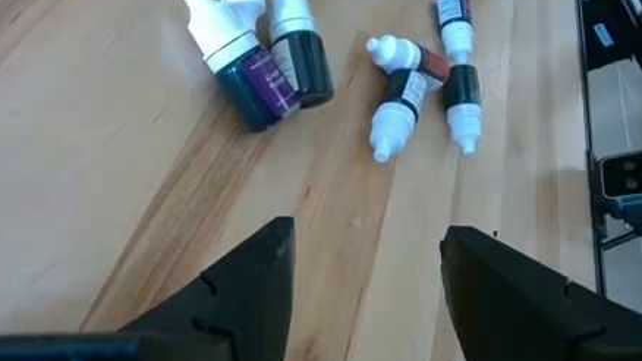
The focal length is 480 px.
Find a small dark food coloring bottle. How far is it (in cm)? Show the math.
Pixel: (239, 59)
Edge pixels: (211, 70), (257, 40)
Span in pixels = sqrt((257 - 211)**2 + (70 - 40)**2) = 55 px
Actual span ~ 1.4 cm
Depth = focal length * actual span / span in pixels = 480 * 1.4 / 55 = 12.2 cm
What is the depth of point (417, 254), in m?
0.165
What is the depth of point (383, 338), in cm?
14.4
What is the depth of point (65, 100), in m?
0.098
